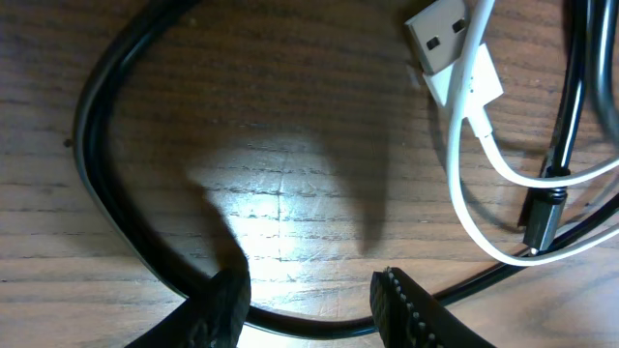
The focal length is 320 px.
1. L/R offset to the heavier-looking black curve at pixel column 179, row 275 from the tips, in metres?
0.037 to the left
